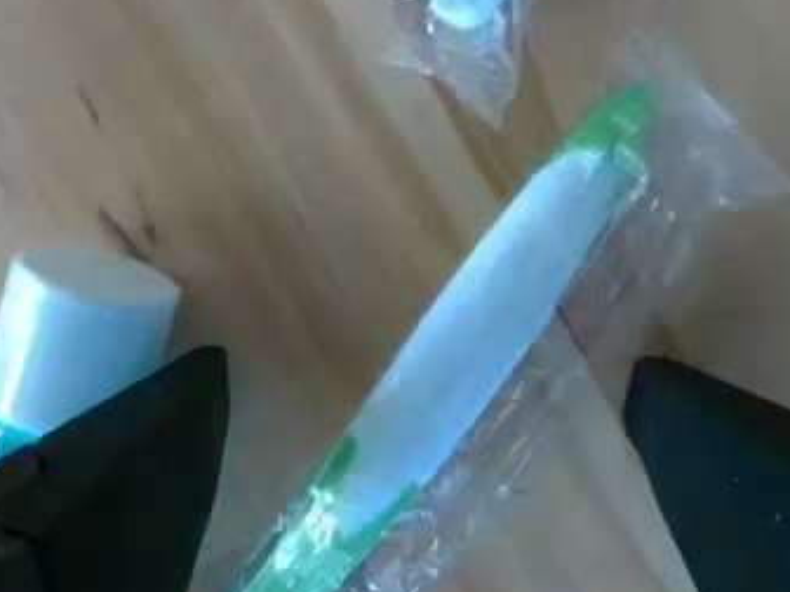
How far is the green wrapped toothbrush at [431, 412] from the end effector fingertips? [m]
0.021 m in a straight line.
